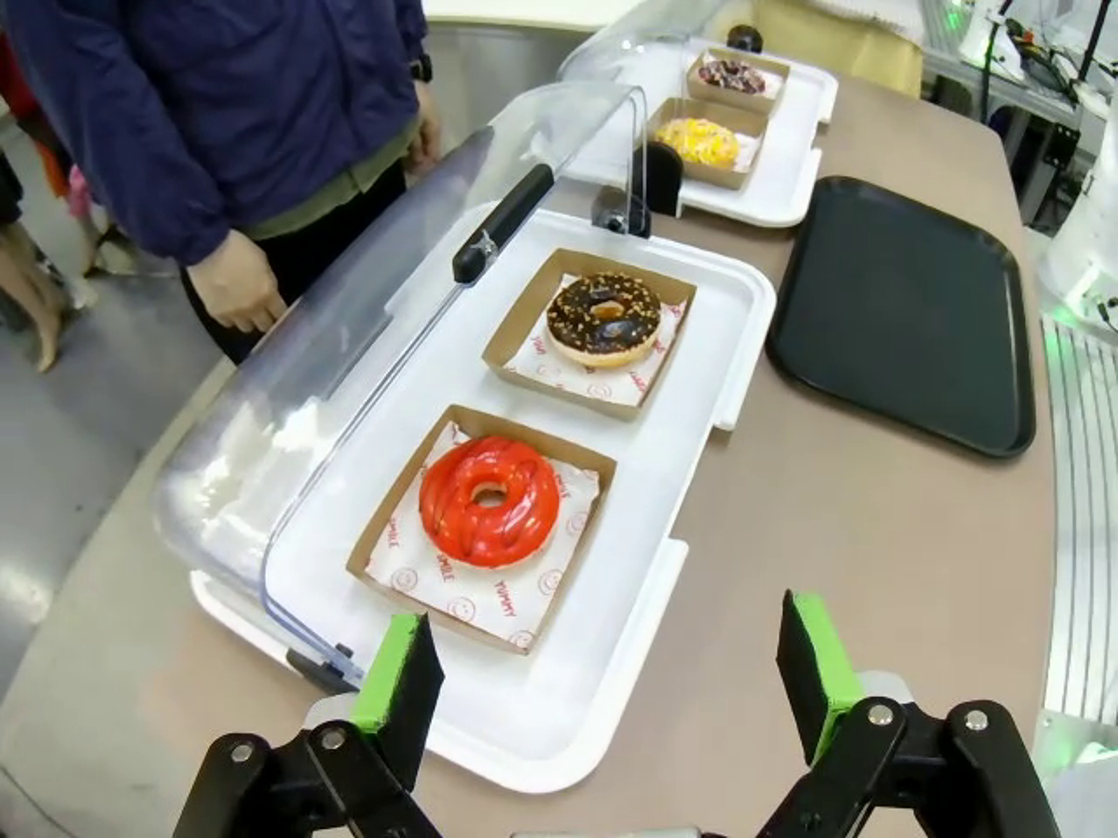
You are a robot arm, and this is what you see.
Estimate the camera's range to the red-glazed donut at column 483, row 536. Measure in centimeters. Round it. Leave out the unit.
39
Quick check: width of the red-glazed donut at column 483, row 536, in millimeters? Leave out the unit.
91
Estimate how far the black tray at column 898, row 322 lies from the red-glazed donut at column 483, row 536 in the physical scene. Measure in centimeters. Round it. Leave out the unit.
43
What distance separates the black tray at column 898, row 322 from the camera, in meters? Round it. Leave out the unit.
0.54
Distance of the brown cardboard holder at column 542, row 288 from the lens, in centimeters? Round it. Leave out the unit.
53
